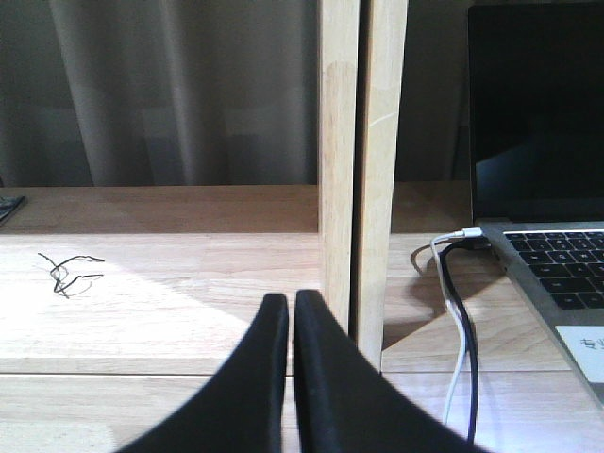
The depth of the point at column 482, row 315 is 36.2 cm.
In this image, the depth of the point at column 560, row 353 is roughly 32.1 cm.
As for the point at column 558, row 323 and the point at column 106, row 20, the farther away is the point at column 106, row 20.
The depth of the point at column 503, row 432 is 35.5 cm.
